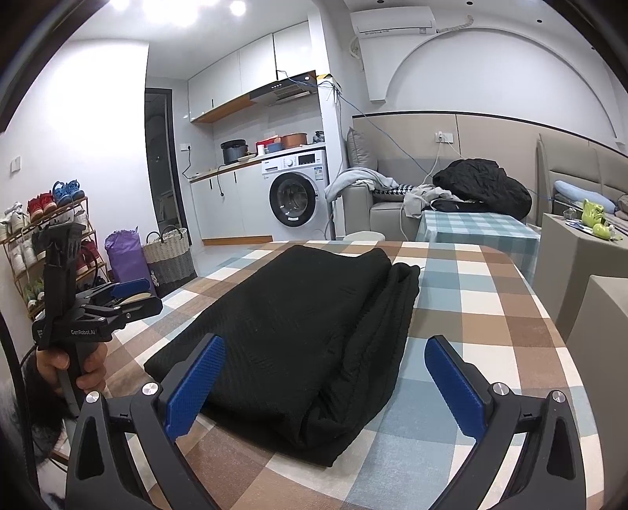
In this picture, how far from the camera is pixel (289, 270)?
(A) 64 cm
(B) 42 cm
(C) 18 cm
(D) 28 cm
(B)
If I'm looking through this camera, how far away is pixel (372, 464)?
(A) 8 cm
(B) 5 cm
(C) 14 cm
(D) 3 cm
(C)
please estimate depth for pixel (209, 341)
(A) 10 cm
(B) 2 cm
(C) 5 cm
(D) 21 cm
(A)
